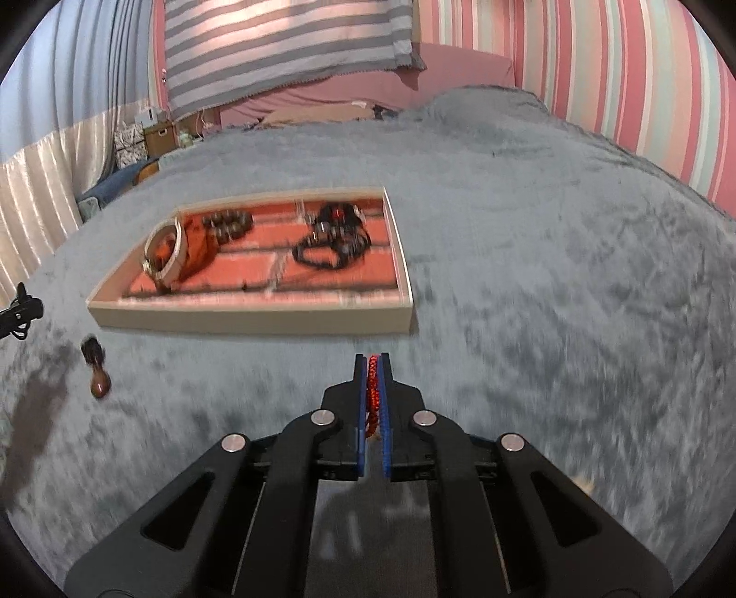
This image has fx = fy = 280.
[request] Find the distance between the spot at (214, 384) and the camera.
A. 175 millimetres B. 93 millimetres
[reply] A
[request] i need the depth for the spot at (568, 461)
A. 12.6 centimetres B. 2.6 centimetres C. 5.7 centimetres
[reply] A
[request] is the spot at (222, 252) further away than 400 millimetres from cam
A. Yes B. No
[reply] B
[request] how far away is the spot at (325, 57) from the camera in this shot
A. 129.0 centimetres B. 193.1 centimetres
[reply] A
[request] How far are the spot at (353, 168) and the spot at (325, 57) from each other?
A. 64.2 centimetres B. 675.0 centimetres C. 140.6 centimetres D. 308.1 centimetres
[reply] C
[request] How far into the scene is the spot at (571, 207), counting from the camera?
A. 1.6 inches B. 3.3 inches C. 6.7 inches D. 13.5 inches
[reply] D
